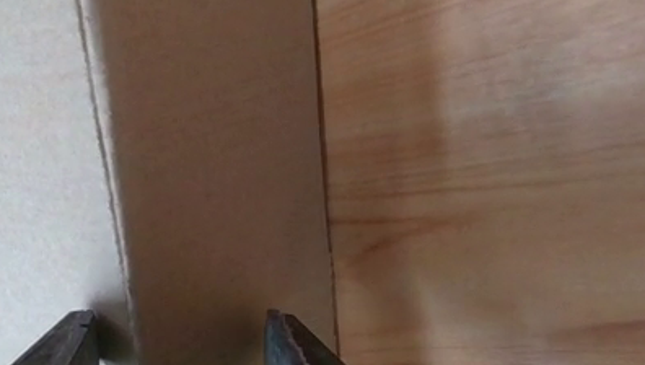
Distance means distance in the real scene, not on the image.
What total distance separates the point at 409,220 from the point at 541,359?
0.119 ft

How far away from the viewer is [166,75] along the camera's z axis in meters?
0.12

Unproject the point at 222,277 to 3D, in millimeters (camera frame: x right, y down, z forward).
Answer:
(-20, 19, 135)

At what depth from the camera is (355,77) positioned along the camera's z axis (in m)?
0.15

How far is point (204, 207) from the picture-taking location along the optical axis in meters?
0.13

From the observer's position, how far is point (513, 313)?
0.464 ft

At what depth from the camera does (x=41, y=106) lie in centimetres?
12.0

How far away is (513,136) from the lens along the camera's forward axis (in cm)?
13.3

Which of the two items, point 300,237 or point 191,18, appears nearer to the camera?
point 191,18

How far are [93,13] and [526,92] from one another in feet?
0.24

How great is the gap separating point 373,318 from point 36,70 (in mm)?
93

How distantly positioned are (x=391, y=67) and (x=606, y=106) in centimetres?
4.0

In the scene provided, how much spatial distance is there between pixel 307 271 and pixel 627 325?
0.202 ft

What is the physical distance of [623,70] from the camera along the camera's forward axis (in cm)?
11.9

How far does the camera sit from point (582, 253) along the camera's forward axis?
0.428 ft

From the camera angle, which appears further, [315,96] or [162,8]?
[315,96]

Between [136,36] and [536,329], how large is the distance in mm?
91

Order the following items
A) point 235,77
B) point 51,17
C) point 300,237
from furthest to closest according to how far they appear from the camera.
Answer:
1. point 300,237
2. point 235,77
3. point 51,17

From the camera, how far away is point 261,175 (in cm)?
14.0

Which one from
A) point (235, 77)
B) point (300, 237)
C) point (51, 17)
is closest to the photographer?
point (51, 17)

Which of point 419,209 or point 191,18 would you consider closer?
point 191,18

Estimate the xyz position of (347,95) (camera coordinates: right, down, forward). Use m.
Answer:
(0.004, -0.018, 0.153)

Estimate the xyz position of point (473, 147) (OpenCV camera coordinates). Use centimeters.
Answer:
(2.7, -0.6, 13.8)
